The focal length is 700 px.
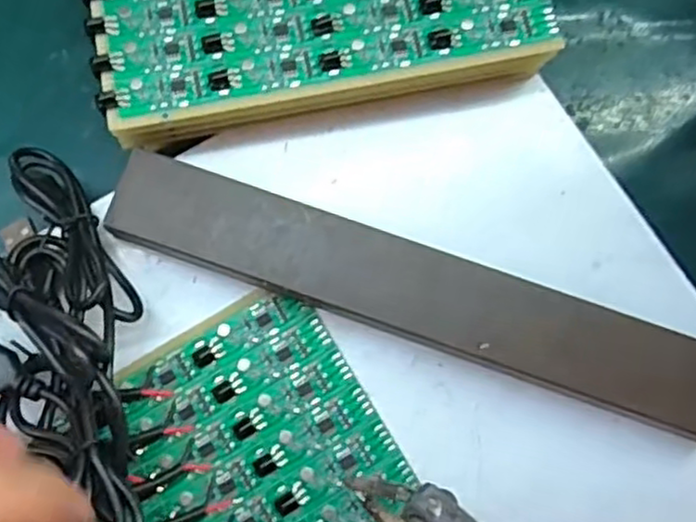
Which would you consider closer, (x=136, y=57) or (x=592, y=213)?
(x=136, y=57)

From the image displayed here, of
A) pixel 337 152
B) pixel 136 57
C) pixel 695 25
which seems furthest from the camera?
pixel 695 25

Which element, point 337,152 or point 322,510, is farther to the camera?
point 337,152

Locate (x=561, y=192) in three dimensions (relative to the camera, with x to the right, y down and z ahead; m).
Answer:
(0.075, -0.025, 0.260)

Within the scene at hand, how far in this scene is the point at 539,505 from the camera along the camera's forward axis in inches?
9.51

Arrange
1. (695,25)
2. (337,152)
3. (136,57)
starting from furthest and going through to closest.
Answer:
(695,25) > (337,152) > (136,57)

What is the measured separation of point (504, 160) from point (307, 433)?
12.0cm

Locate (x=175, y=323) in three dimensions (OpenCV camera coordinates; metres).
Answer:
(-0.060, 0.021, 0.237)

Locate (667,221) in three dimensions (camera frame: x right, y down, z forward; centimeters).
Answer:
(13.8, -1.8, 32.3)

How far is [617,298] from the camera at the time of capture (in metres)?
0.255

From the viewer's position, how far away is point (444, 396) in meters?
0.243

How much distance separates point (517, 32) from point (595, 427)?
136mm

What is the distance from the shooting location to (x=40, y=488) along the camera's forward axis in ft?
0.494

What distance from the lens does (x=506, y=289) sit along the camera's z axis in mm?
241

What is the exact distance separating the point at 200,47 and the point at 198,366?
10.8cm

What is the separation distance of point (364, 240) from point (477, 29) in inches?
3.21

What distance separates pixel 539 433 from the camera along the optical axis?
0.805 ft

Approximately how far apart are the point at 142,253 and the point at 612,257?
165 mm

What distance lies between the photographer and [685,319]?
0.834 ft

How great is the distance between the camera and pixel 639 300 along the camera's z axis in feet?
0.837

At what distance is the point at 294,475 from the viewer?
0.231 metres
